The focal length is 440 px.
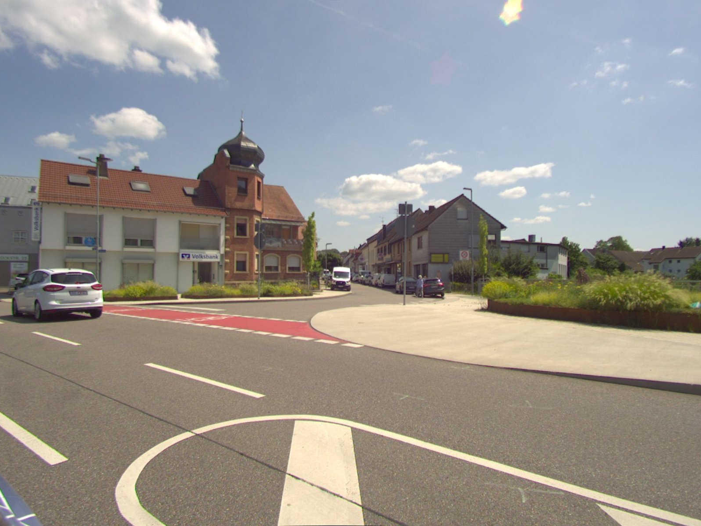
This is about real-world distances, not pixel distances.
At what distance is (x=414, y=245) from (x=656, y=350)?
44132 mm

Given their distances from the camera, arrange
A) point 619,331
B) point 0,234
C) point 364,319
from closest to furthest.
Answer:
point 619,331, point 364,319, point 0,234

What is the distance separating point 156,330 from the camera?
35.5ft

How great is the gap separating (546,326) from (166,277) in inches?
1127

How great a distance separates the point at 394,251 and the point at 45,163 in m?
45.1

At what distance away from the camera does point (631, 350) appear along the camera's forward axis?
7245 mm

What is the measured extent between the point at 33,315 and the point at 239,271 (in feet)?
73.5

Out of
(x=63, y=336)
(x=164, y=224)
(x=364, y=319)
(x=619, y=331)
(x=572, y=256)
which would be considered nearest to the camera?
(x=619, y=331)

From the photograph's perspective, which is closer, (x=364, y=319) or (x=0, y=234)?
(x=364, y=319)

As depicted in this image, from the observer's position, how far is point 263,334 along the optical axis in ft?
33.1

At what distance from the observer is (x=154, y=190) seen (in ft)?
111

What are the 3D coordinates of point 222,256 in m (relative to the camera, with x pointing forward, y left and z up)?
(34.71, 10.24, 0.53)

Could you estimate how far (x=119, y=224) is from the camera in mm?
30066

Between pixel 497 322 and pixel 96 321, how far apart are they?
1164cm

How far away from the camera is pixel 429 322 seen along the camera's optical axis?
1154 cm

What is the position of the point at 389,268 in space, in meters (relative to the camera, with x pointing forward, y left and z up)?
(67.13, -5.88, -0.81)

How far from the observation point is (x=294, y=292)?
2994 cm

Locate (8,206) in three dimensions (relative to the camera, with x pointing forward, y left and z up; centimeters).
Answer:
(4460, 3576, 569)

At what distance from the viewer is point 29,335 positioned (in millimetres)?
10198

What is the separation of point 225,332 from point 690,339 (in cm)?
945

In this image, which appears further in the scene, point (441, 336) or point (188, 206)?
point (188, 206)

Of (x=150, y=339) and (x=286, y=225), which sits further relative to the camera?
(x=286, y=225)

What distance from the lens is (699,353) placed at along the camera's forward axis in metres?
6.76
